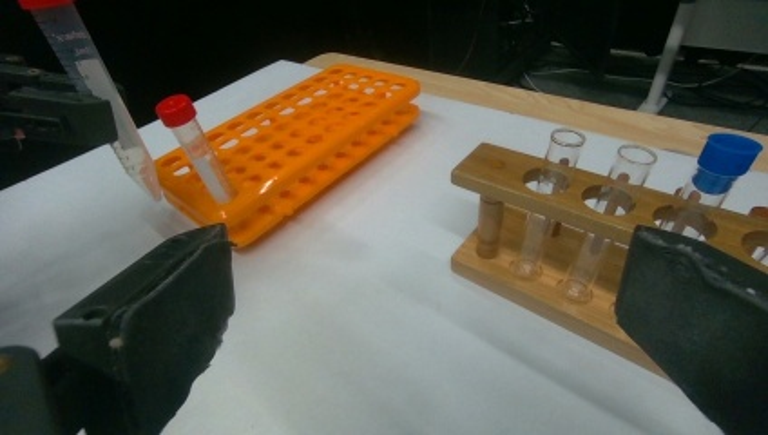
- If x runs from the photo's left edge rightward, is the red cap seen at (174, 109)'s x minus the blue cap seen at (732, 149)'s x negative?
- yes
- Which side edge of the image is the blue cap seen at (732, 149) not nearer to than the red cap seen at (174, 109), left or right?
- left
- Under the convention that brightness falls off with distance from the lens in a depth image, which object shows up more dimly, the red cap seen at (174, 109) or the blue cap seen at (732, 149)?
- the red cap
